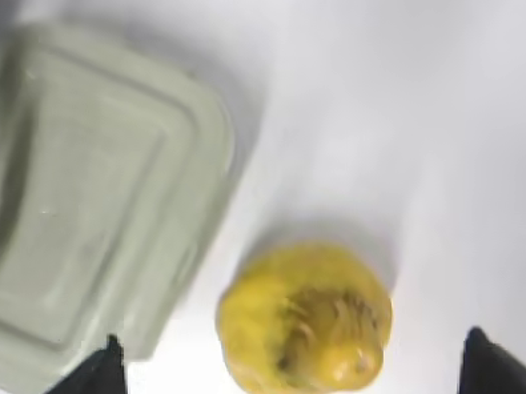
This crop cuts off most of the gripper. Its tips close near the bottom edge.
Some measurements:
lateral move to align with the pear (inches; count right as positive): +0.3
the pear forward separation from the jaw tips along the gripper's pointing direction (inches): 4.9
